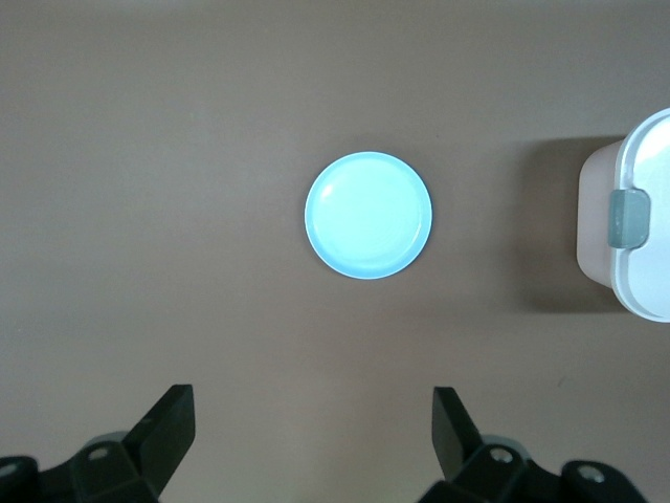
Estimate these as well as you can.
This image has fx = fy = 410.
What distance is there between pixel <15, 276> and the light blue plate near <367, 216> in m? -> 0.586
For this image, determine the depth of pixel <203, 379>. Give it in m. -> 0.665
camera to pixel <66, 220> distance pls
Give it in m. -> 0.645
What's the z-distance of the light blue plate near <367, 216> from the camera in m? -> 0.608
